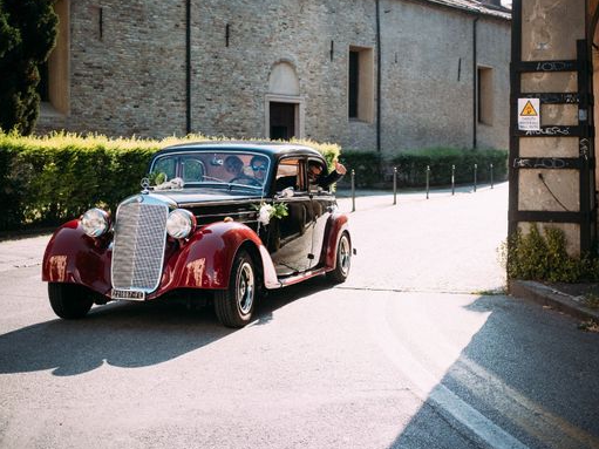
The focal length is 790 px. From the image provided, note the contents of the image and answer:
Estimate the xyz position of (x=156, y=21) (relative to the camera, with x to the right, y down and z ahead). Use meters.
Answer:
(-4.21, -5.97, 23.33)

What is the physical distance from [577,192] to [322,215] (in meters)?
2.90

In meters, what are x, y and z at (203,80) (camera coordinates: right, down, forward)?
(-3.00, -4.50, 24.72)

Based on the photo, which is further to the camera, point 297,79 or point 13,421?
point 297,79

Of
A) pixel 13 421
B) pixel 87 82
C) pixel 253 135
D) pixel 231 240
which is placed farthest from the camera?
pixel 253 135

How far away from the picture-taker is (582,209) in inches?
345

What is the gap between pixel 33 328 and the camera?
6.91m

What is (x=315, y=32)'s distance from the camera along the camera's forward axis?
2898 centimetres

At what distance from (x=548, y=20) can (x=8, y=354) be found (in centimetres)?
670

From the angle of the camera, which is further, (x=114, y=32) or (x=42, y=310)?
(x=114, y=32)

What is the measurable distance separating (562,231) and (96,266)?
5134 millimetres

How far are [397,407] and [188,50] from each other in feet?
68.8

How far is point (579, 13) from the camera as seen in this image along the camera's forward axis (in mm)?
8805

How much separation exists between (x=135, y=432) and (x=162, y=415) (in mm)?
286

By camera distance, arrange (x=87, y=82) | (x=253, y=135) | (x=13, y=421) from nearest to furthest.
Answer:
(x=13, y=421) < (x=87, y=82) < (x=253, y=135)

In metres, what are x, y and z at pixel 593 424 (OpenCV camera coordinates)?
(1.61, 1.10, 4.27)

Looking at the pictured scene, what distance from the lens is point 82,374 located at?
5376 millimetres

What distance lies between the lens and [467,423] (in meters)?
4.31

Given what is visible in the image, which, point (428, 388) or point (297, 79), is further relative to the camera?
point (297, 79)

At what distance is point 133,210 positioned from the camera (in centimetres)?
695

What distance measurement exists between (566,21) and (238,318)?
5147 mm

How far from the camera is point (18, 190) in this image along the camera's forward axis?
13982 mm

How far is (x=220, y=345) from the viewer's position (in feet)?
20.6
